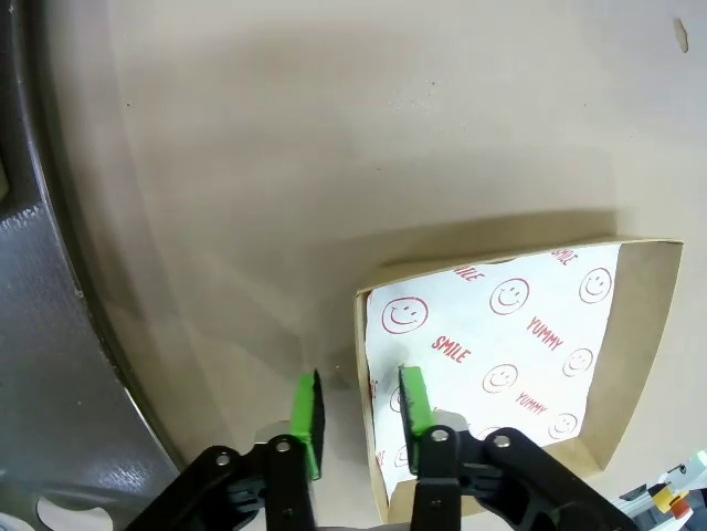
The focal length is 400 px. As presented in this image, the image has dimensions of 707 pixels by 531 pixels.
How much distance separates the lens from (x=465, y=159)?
13.2 centimetres

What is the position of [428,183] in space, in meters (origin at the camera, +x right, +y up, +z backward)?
(0.026, 0.030, -0.134)

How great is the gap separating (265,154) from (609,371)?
18.8cm

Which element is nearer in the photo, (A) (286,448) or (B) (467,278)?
(A) (286,448)

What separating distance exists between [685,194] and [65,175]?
0.269 metres

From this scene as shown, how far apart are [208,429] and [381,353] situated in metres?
0.094

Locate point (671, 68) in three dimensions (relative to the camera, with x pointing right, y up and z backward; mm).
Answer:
(138, 88, -117)

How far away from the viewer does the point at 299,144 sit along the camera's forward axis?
0.126 metres

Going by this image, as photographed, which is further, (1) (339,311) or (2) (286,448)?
(1) (339,311)

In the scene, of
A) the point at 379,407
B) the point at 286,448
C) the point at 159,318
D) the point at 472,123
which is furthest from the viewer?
the point at 379,407

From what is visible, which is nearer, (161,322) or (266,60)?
(266,60)

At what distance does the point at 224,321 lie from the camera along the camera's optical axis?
15.1 cm

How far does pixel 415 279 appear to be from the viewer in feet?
0.484

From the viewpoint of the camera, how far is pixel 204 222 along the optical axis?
13.4 centimetres

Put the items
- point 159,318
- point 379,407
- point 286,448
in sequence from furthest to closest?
point 379,407 → point 159,318 → point 286,448

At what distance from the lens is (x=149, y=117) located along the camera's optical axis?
4.59 inches

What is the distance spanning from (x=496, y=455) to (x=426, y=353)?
0.245ft

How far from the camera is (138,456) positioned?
178 mm

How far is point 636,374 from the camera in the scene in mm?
152

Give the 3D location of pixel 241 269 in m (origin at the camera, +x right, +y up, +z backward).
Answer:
(-0.041, 0.001, -0.142)

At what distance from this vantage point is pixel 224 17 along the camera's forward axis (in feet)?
0.346

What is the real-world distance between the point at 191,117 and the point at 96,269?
0.072m

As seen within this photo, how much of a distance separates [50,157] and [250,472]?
131 millimetres
